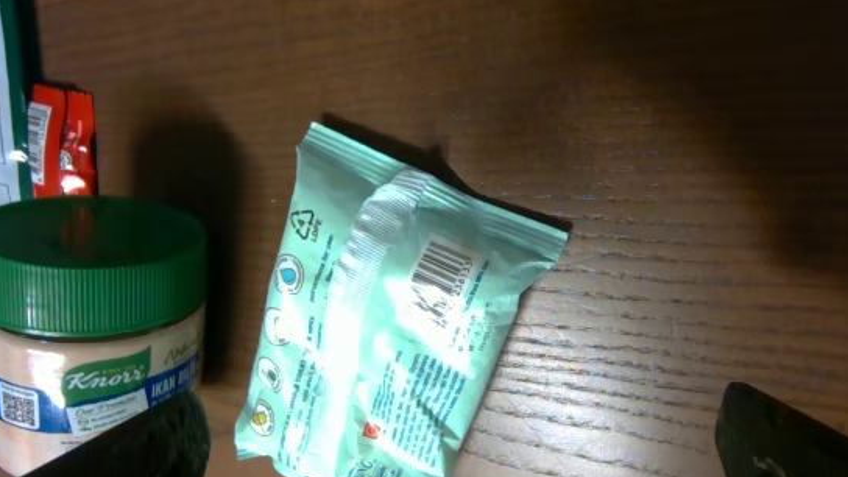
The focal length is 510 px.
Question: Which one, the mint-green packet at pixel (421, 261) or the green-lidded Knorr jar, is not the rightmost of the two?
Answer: the green-lidded Knorr jar

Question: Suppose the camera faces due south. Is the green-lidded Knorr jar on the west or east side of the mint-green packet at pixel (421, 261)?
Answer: east

